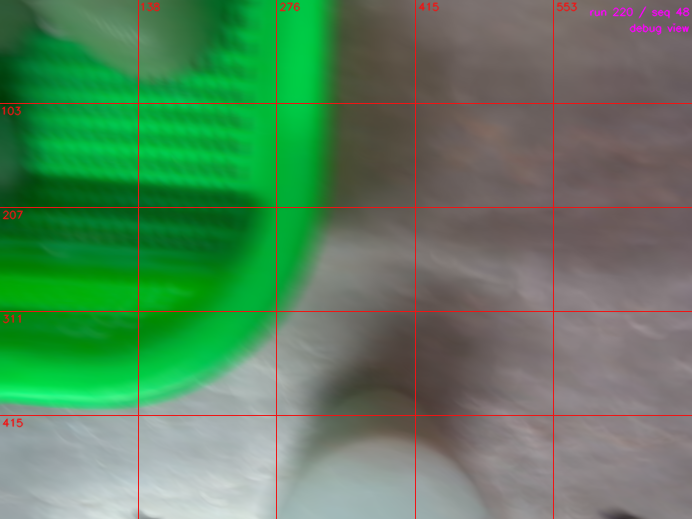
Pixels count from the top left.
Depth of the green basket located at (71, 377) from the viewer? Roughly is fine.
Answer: 14 cm
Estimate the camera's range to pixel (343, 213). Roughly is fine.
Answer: 24 cm
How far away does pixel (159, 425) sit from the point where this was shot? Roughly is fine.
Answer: 24 cm
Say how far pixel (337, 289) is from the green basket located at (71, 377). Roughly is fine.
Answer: 13 cm
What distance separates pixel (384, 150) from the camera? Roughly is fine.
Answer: 24 cm
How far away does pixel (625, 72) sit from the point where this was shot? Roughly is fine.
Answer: 24 cm
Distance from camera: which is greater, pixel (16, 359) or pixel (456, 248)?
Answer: Pixel (456, 248)
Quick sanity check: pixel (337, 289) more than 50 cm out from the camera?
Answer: No
